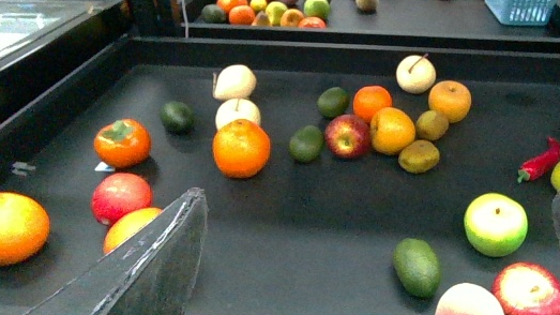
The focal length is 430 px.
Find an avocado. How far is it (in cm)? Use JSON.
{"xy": [417, 266], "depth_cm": 52.7}
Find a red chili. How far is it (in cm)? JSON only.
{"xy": [544, 160], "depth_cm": 74.1}
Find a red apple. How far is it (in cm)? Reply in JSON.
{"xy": [530, 300], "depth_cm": 46.7}
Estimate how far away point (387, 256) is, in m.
0.591
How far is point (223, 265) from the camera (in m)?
0.575
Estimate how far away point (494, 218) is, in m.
0.574
